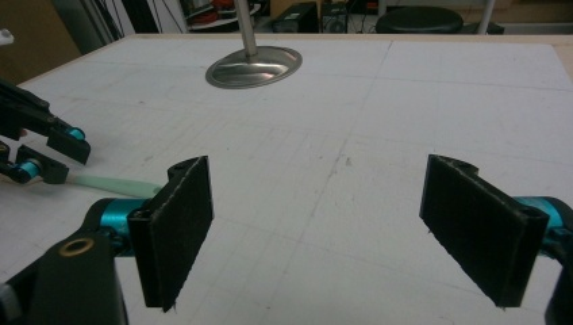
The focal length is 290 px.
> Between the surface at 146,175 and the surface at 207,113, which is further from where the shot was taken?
the surface at 207,113
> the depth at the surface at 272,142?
0.29 m
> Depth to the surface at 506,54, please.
0.37 m
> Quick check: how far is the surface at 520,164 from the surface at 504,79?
0.15 m
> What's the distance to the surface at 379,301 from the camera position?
0.16 m
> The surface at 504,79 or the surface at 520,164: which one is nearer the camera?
the surface at 520,164
